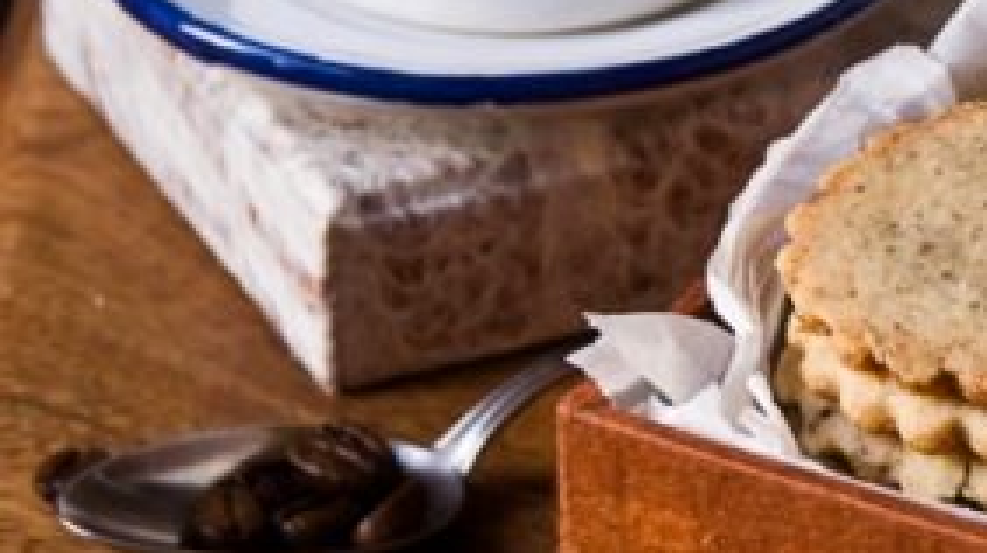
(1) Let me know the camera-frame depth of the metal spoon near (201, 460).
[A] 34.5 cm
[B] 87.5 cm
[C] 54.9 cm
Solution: B
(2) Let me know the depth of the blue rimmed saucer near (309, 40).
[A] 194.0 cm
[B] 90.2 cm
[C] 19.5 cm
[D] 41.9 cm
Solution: B
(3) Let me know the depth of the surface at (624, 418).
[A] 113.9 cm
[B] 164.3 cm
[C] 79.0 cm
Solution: C
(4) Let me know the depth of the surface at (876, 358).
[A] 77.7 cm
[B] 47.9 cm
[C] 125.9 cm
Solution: A
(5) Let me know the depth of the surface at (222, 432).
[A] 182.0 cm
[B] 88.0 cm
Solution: B
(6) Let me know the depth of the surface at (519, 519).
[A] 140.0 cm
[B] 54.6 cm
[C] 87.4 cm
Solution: C
